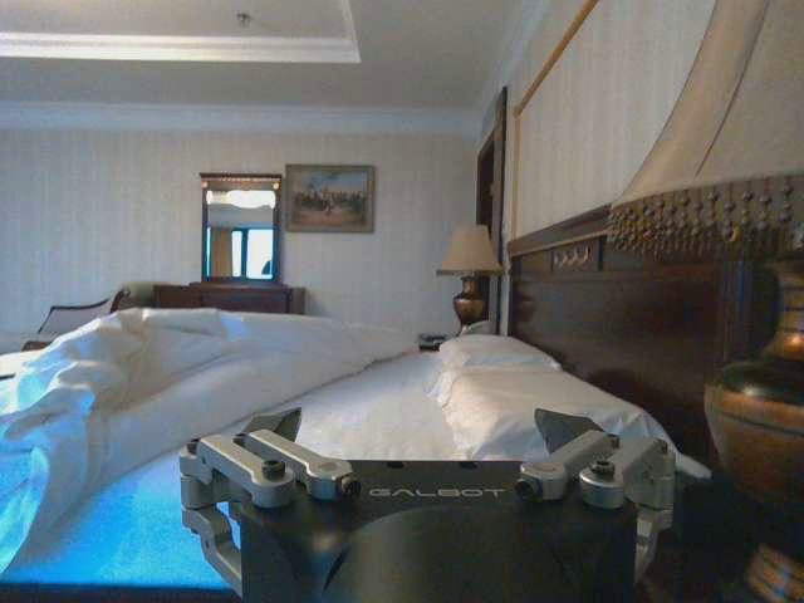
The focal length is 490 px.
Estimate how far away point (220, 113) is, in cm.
440.1
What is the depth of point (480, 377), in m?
1.396
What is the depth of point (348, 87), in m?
3.908
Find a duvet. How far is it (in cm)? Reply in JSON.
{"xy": [141, 382], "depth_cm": 117.2}
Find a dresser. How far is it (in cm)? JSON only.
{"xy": [235, 298], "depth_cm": 400.2}
